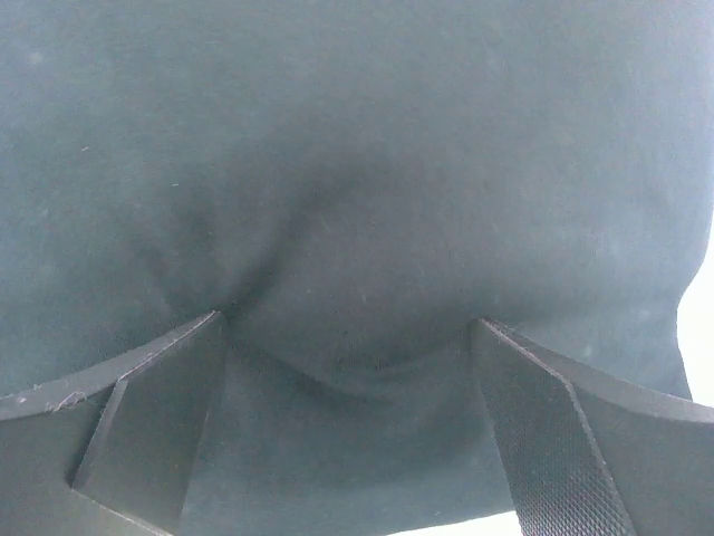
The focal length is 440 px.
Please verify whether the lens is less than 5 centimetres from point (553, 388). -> No
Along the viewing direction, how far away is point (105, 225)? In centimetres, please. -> 12.8 centimetres
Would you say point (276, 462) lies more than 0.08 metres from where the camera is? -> Yes
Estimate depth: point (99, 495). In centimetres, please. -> 7.8 centimetres
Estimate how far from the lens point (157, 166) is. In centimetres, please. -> 12.7 centimetres
